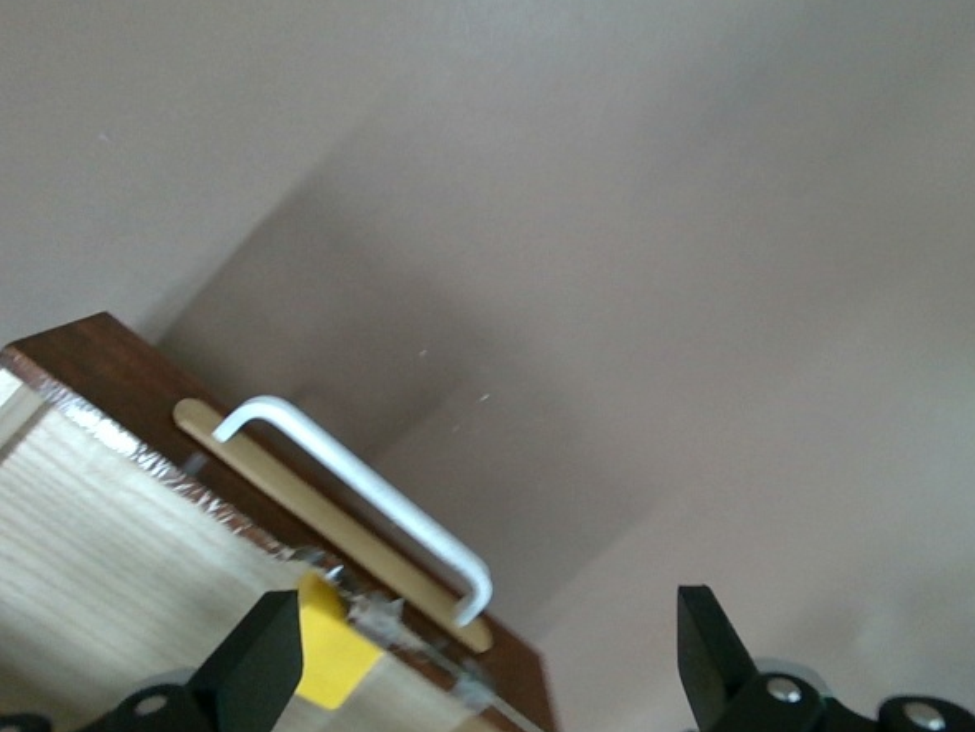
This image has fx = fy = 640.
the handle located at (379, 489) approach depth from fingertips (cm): 15.6
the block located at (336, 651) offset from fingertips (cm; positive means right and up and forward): -8.5, -9.7, 14.0
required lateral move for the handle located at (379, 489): left
